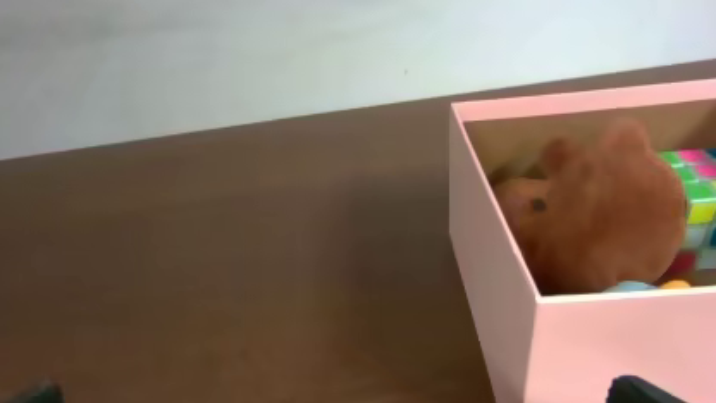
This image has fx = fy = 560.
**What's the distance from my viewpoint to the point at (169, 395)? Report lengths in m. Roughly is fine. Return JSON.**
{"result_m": 0.30}

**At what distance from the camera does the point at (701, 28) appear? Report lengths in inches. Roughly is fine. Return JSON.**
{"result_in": 25}

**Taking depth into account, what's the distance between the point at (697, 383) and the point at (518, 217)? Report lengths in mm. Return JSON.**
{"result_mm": 121}

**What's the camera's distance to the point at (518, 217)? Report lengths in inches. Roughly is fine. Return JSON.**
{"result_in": 13}

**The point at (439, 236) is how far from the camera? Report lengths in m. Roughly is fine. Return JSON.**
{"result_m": 0.41}

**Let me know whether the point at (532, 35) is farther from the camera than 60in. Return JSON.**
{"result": false}

